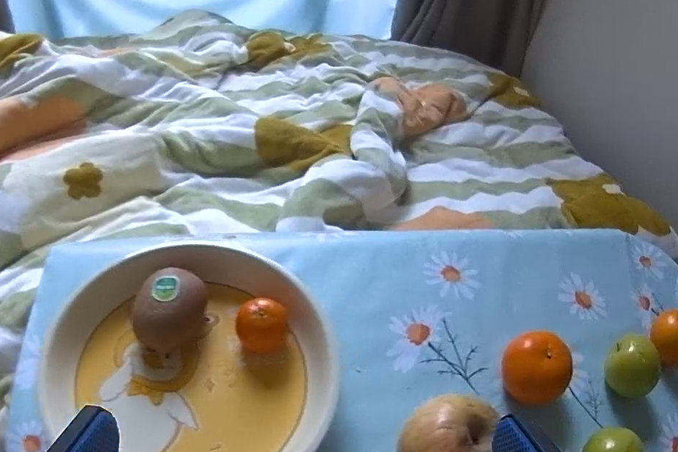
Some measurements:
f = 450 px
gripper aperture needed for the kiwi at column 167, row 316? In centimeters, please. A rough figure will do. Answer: 5 cm
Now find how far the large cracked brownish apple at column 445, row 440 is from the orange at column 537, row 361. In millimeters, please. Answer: 111 mm
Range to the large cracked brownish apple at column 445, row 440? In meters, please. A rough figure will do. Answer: 0.22 m
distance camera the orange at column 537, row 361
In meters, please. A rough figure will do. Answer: 0.28 m
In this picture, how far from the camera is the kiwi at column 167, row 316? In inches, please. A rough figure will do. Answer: 11 in
